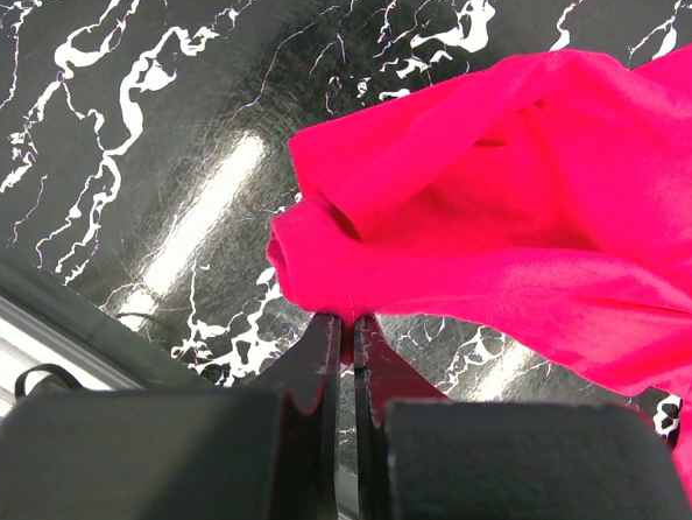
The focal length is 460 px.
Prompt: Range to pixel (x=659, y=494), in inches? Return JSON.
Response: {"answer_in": 1.1}

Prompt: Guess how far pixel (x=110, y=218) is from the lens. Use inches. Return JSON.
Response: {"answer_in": 11.4}

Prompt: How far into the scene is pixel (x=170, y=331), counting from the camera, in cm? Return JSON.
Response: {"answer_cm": 30.4}

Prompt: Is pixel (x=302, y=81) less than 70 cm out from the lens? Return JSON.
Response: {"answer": true}

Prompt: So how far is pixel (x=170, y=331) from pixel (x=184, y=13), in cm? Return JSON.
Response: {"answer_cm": 19.9}

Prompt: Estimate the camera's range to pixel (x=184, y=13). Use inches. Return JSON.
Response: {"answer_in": 10.7}

